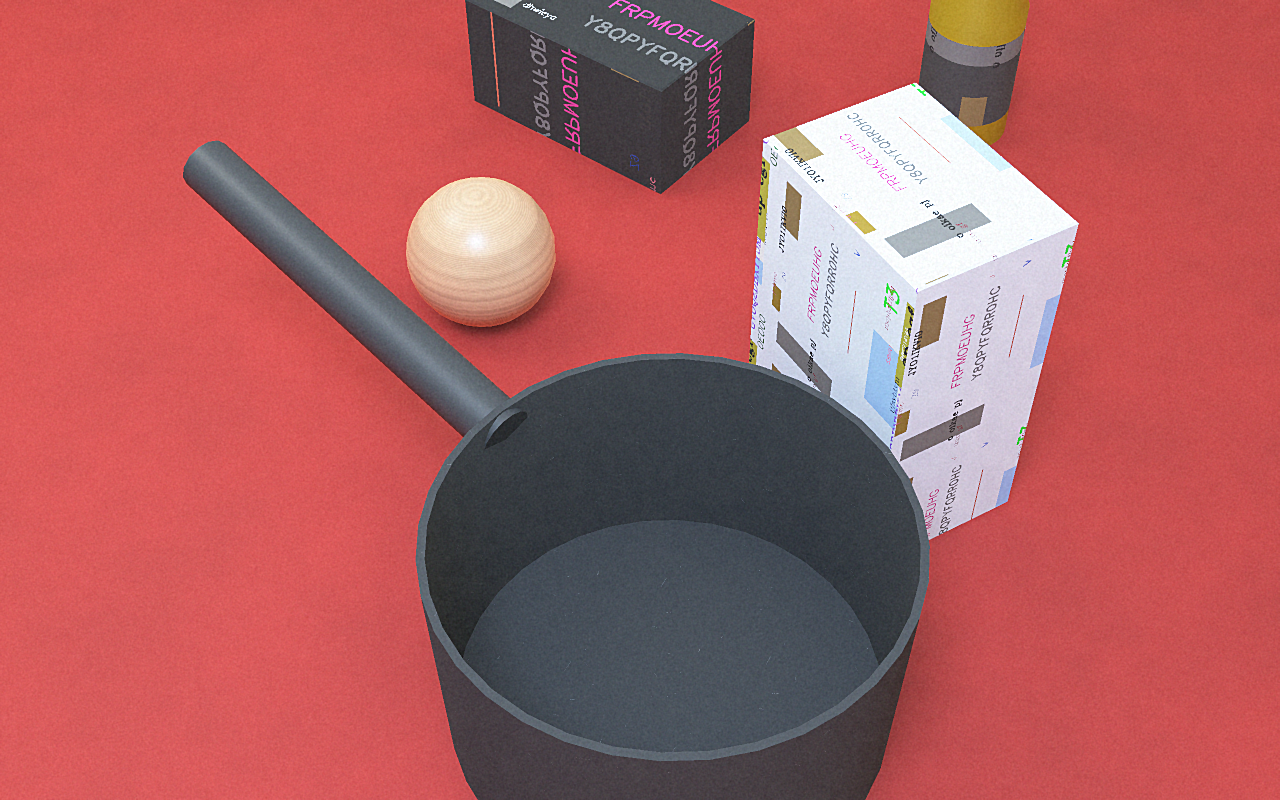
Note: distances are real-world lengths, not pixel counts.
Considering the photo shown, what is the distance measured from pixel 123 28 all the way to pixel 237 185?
1.103ft

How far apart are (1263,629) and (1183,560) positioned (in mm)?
41

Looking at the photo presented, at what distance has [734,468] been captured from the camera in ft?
2.062

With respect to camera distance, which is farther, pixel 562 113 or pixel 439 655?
pixel 562 113

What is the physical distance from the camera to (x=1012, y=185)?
0.570m

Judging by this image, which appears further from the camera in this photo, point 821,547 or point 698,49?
point 698,49

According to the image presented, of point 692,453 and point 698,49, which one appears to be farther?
point 698,49

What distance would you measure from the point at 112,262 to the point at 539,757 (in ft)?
1.283

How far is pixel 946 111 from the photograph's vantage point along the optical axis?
59.9 centimetres

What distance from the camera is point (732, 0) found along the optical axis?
0.920 m

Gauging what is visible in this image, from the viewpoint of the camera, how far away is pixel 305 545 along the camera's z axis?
654 millimetres

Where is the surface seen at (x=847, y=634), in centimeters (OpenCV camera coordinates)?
(7.9, 9.0, 61.9)

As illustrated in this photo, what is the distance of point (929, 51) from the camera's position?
802 mm

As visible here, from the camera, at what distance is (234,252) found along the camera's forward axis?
775 mm

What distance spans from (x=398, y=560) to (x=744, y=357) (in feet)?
0.601

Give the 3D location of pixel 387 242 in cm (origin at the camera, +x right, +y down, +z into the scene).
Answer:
(-12.2, -7.6, 78.0)

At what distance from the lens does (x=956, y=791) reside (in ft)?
1.895

